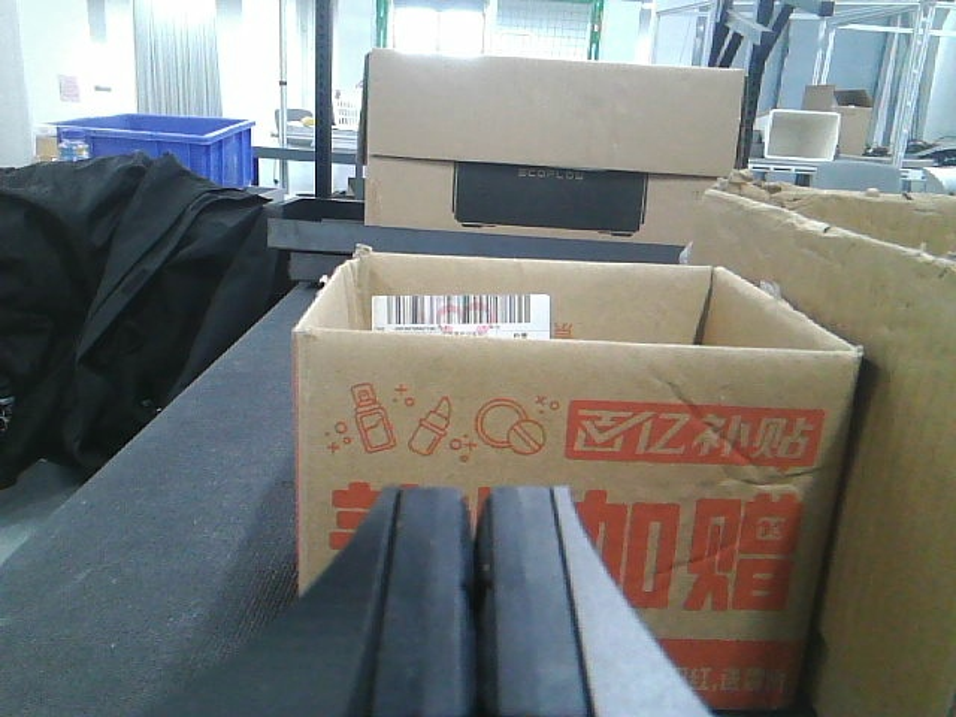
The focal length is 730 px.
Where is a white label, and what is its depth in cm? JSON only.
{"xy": [456, 314], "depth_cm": 37.1}
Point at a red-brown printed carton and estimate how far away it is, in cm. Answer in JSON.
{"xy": [675, 395], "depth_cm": 24.3}
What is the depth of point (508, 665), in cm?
6.8
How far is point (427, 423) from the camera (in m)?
0.246
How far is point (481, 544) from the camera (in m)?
0.089
